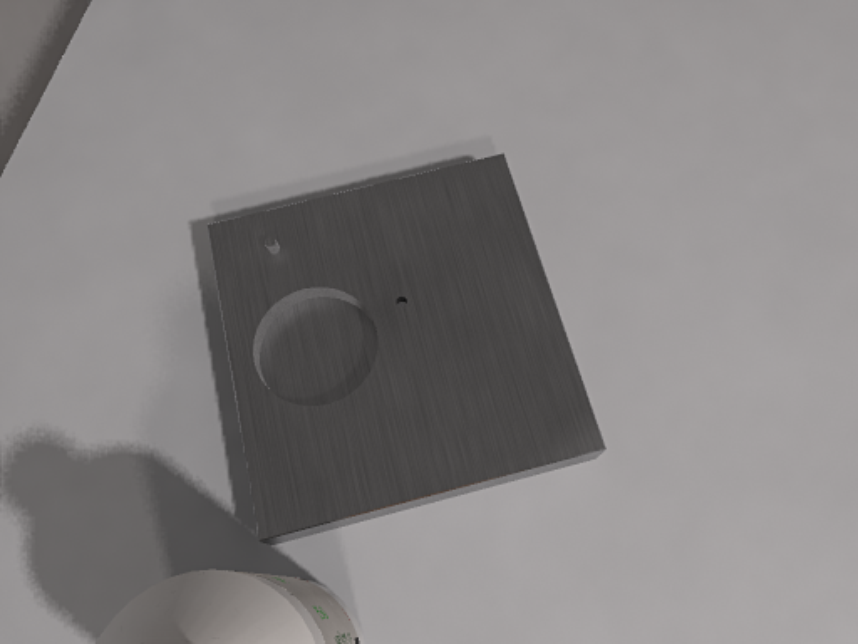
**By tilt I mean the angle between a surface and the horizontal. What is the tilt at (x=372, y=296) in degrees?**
1 degree

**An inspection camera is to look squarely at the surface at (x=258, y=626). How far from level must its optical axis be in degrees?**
36 degrees

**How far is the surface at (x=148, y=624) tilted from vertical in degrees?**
35 degrees

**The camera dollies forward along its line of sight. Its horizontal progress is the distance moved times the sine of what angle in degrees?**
21 degrees

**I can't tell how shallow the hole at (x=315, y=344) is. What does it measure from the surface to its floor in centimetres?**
1.1 cm

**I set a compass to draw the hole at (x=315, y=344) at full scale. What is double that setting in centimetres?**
5.1 cm

